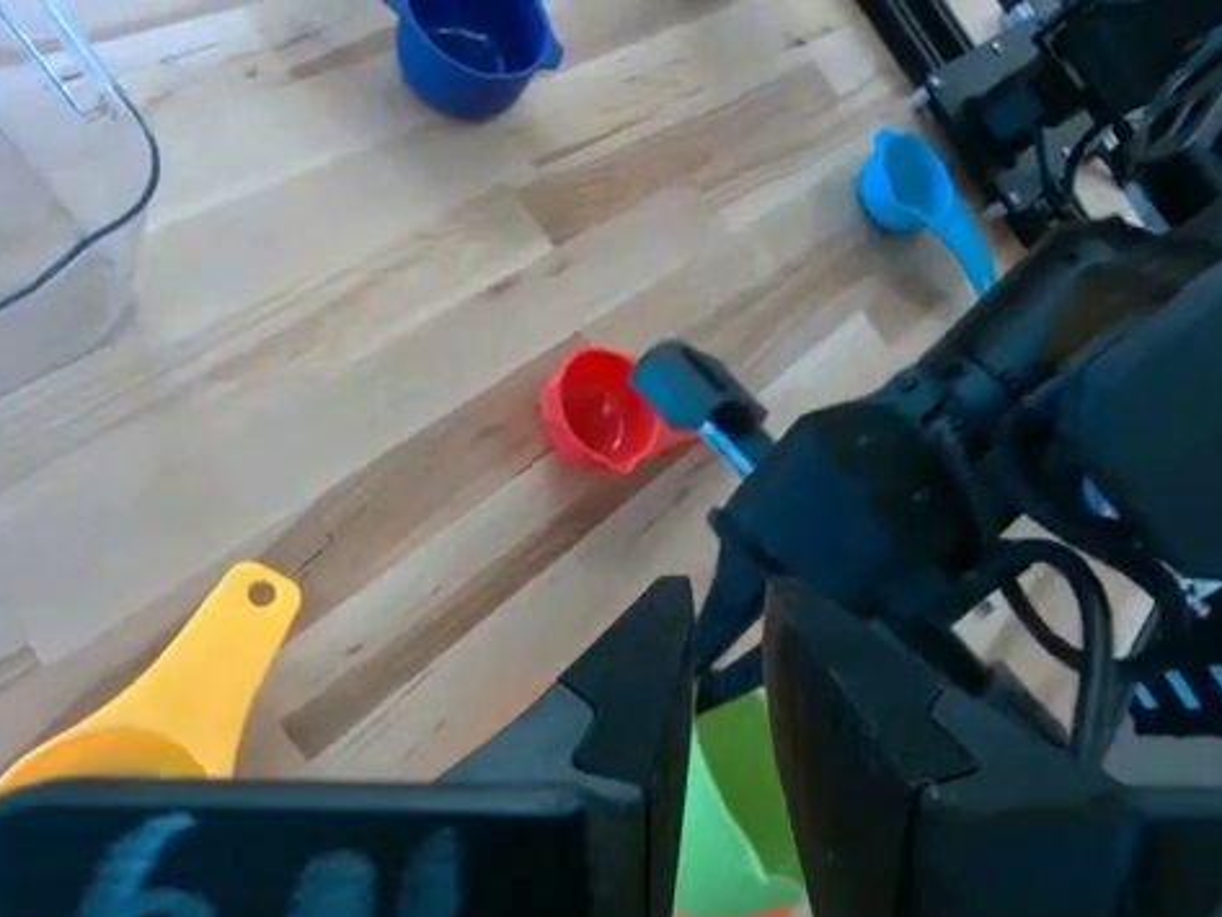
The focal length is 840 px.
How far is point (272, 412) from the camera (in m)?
0.367
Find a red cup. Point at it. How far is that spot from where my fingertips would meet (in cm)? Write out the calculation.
Where the fingertips would meet: pixel (739, 617), depth ~ 11.0 cm
Red cup: pixel (600, 409), depth ~ 43.8 cm
Ahead = object depth - fingertip depth = 43.8 - 11.0 = 32.8 cm
Right of the fingertips ~ -4.2 cm
Down from the fingertips ~ -5.1 cm
Total distance = sqrt(ahead**2 + right**2 + down**2) = sqrt(32.8**2 + (-4.2)**2 + (-5.1)**2) = 33.5 cm
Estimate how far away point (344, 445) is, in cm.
37.8
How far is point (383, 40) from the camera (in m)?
0.443
